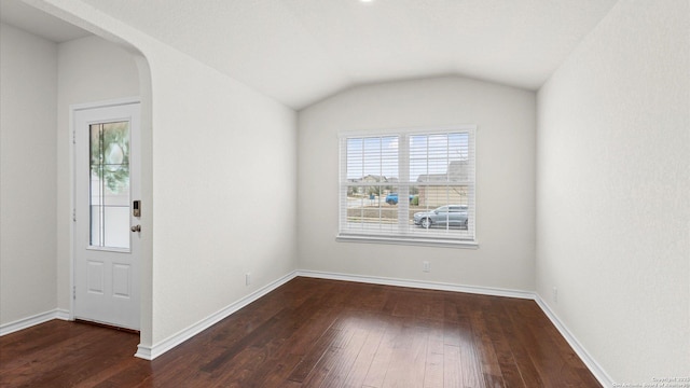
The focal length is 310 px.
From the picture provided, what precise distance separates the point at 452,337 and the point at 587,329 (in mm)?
998

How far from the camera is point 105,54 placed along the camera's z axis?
10.1 ft

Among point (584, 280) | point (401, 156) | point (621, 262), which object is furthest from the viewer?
point (401, 156)

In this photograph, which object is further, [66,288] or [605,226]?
[66,288]

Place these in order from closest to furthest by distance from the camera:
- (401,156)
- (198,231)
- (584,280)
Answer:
(584,280) → (198,231) → (401,156)

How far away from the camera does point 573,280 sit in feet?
8.64

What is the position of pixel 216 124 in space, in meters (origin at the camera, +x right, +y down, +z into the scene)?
(-1.27, -0.69, 3.10)

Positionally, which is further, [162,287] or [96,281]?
[96,281]

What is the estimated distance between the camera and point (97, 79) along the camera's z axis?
3.08 metres

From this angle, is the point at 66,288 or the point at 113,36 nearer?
the point at 113,36

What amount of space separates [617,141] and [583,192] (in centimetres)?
58

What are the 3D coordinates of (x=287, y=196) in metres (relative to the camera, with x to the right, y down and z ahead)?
(-0.83, 0.04, 4.50)

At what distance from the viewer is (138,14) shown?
84.7 inches

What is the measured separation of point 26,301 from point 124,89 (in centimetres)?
222

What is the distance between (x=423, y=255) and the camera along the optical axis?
4.18 m

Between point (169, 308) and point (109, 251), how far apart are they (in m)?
0.98

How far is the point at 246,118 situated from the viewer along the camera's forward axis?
11.7 feet

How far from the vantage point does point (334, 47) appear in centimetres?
323

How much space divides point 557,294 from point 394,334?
5.33 ft

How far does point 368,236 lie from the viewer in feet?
14.6

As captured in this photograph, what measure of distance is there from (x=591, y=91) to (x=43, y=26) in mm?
4755

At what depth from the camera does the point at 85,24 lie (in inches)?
78.5

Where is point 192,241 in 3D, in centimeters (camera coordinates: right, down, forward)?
(-137, 43, 282)
